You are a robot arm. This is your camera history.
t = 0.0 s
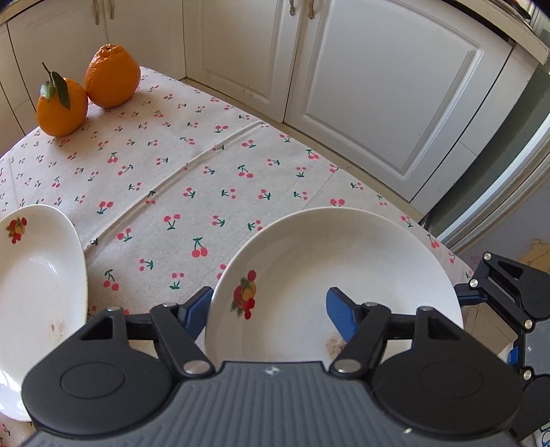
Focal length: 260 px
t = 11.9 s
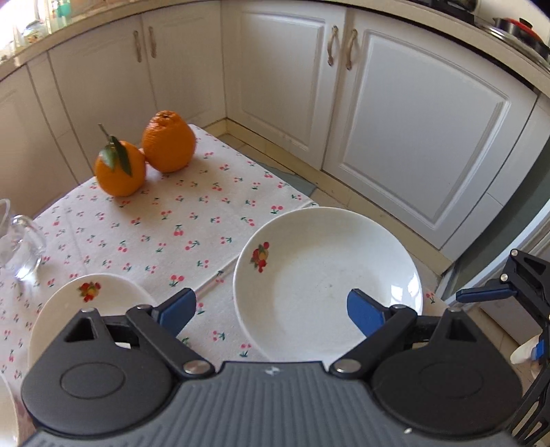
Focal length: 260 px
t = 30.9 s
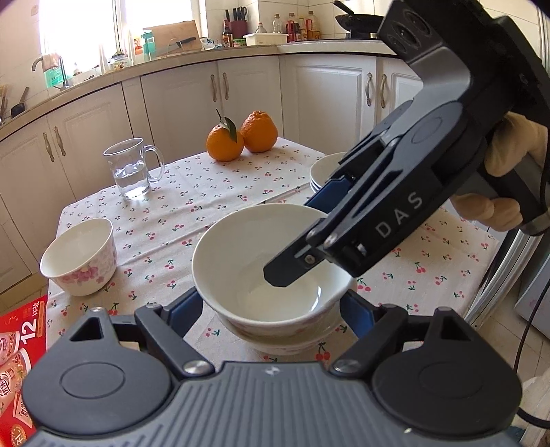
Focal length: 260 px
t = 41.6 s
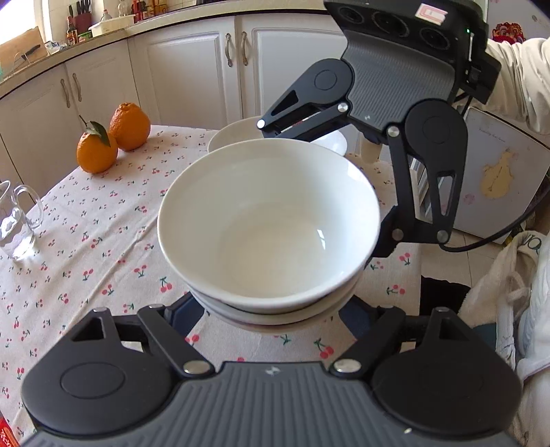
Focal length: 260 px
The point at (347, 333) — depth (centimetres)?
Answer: 19.3 cm
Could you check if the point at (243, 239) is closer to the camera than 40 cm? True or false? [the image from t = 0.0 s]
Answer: true
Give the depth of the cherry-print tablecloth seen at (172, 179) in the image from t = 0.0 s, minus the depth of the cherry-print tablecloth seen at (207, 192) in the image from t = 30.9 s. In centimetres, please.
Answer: -19.7 cm
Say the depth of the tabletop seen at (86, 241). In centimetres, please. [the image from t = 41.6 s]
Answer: 26.2 cm
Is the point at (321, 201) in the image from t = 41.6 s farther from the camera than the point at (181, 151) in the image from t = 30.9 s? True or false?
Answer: false
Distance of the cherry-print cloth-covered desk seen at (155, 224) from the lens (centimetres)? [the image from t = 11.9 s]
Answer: 30.6 cm
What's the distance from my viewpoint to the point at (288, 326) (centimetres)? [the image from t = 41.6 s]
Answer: 10.5 cm
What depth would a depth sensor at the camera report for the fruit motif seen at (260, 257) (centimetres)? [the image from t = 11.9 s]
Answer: 25.3 cm
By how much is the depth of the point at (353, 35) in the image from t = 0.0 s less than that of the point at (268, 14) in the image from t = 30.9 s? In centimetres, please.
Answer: 64.7 cm
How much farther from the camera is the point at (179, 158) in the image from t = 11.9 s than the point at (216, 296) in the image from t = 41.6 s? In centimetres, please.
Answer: 25.5 cm
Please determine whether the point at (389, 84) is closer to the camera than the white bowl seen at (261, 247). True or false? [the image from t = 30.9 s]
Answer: false
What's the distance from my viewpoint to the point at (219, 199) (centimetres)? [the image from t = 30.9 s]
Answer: 39.8 cm
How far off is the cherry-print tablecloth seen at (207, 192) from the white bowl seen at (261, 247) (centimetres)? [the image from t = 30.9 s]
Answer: 25.8 cm
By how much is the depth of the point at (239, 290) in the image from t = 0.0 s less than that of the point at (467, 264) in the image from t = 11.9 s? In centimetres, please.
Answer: 59.0 cm
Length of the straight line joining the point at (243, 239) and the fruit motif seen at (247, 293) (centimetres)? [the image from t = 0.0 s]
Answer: 5.8 cm
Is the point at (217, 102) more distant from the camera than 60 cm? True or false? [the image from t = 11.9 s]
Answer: true
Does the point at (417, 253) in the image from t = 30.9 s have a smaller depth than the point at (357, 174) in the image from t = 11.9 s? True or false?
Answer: true
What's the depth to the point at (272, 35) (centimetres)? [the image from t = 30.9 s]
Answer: 112.7 cm
